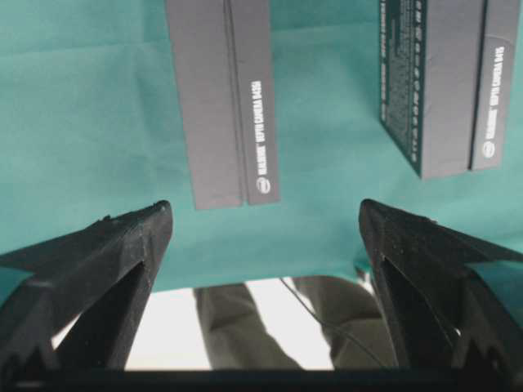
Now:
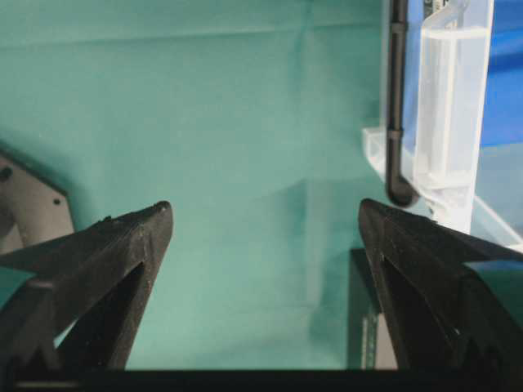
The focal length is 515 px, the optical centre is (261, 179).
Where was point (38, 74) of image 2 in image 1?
out of view
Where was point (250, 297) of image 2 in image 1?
[47, 25]
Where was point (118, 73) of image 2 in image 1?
out of view
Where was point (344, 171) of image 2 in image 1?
out of view
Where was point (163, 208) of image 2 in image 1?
on the gripper
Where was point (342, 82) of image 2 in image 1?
out of view
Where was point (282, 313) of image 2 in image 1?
[95, 51]
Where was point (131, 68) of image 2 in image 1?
out of view
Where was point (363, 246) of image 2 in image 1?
on the gripper
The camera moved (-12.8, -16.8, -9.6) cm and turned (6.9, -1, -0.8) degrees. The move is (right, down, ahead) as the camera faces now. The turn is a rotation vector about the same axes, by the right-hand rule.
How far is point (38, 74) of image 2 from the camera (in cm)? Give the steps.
In image 1: out of view, so can't triangulate
Depth ≈ 36.0 cm
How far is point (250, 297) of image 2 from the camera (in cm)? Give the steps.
In image 1: (47, 25)
Lens distortion: small
With the camera's turn undone = (47, 25) rotated by (-6.9, 1, 0.8) degrees = (65, 89)
Disparity in y = 89 − 297 = -208 px
Pixels from centre = 89 − 179 = -90 px
Depth = (focal length × move down − pixels from centre × move ahead) / disparity = (515 × (-16.8) − (-90) × (-9.6)) / (-208) = (-8652 − 864) / (-208) = -9516 / (-208) = 45.8 cm
